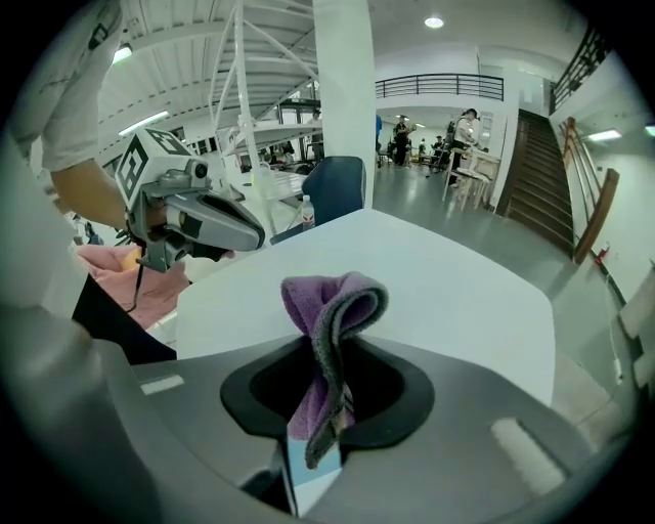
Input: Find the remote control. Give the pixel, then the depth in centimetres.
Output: I'd need a view that shows the remote control, and this one doesn't.
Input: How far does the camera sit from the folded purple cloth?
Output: Looks like 8.2 centimetres.
